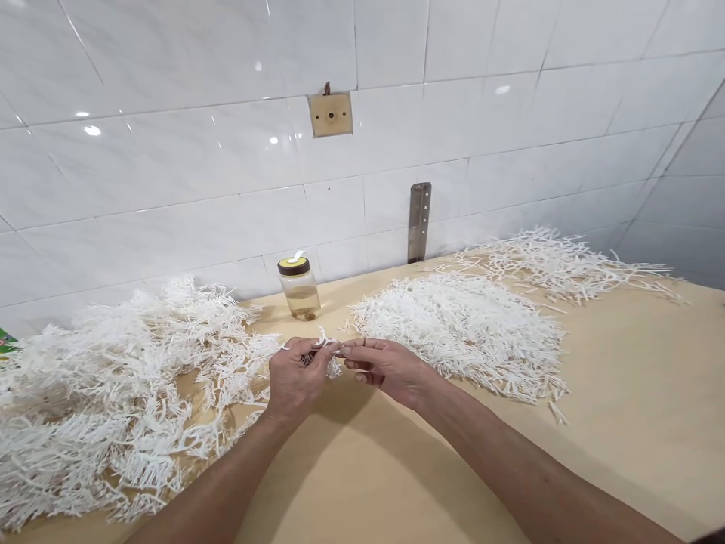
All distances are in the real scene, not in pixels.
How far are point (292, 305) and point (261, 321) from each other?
10.3cm

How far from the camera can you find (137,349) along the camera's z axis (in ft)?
1.038

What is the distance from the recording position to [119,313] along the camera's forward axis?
349 millimetres

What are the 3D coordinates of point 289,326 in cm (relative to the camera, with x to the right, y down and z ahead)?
(-16.3, 16.4, 52.3)

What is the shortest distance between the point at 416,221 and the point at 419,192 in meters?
0.106

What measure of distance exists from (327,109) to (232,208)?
0.323 meters

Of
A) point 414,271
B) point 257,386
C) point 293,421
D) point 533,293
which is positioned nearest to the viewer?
point 293,421

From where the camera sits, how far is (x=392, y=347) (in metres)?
0.348

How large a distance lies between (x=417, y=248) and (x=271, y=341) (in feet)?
1.909

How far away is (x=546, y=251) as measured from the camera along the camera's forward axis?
728 millimetres

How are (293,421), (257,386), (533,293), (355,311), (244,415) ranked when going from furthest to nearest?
(533,293) → (355,311) → (257,386) → (244,415) → (293,421)

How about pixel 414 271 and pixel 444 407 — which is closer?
pixel 444 407

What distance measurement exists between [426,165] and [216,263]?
61.9cm

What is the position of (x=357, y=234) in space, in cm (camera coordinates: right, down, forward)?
(-1.6, -13.5, 67.9)

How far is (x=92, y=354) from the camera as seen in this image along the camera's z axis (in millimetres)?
267

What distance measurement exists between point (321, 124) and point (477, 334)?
23.98 inches

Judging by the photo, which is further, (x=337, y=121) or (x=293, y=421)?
(x=337, y=121)

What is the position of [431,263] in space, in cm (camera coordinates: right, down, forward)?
(19.3, -3.2, 79.3)

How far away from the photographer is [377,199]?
0.651 meters

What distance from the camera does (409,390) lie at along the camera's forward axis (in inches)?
11.66

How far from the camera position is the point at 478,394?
39.5cm

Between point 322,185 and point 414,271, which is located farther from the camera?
point 414,271

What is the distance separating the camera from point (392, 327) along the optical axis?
46.7 centimetres
